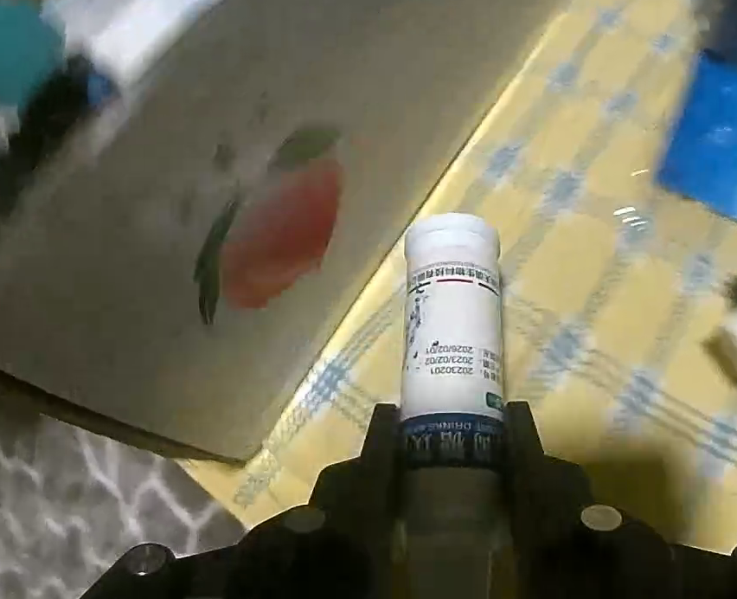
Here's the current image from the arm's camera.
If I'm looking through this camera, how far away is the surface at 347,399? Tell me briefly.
Looks like 6.0 inches.
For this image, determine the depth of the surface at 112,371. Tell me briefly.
Depth: 3.9 inches.
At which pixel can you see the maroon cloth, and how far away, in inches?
This photo doesn't show any maroon cloth.
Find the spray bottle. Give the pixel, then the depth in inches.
This image doesn't seem to have a spray bottle in it.
